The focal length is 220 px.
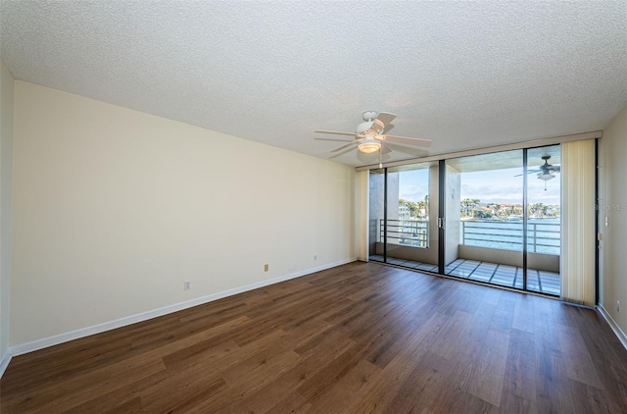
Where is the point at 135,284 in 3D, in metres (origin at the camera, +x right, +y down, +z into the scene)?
(-2.16, 0.95, 2.71)

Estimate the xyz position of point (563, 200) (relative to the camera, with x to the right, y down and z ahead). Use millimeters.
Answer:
(3776, -96, 3361)

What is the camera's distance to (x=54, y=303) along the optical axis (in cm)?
224

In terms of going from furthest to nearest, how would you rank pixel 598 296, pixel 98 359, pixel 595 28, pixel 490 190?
pixel 490 190 > pixel 598 296 > pixel 98 359 > pixel 595 28

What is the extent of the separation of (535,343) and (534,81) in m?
2.57

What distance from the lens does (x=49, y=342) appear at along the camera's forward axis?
2.22 metres

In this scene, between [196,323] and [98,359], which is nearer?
[98,359]

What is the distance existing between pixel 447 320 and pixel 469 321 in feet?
0.87

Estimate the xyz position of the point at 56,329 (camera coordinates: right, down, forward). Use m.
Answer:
(-2.60, 1.23, 2.26)

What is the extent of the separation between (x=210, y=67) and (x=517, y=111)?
10.8ft

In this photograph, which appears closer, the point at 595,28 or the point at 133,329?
the point at 595,28

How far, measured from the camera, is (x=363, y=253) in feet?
19.4

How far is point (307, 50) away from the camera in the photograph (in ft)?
5.42

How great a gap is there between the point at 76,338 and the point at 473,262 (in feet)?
23.5

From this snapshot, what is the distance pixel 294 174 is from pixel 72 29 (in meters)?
3.30

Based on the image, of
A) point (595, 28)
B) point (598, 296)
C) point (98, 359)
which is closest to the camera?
point (595, 28)

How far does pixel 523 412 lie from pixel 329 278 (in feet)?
10.3

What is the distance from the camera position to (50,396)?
5.41ft

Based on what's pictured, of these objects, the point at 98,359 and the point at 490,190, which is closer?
the point at 98,359

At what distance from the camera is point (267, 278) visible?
406cm

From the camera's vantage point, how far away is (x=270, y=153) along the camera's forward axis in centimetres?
410

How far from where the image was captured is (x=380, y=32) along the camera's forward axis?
58.1 inches

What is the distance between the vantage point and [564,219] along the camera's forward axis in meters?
3.36
